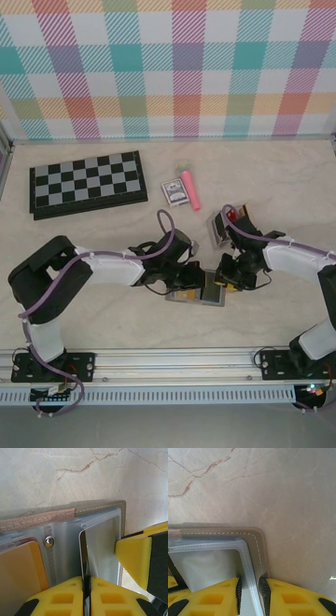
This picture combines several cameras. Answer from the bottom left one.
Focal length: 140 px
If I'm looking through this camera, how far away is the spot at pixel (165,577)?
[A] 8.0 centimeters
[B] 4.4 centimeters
[A]
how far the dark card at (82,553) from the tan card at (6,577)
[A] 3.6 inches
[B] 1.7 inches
[B]
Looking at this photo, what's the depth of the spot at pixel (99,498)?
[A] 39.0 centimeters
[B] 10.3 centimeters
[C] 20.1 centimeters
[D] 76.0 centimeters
[B]
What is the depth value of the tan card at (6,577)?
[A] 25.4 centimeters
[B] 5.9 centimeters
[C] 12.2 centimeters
[B]
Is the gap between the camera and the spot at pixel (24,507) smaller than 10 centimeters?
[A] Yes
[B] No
[A]
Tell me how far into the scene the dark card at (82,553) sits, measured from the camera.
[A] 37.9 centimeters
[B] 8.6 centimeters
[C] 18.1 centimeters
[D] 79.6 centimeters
[B]
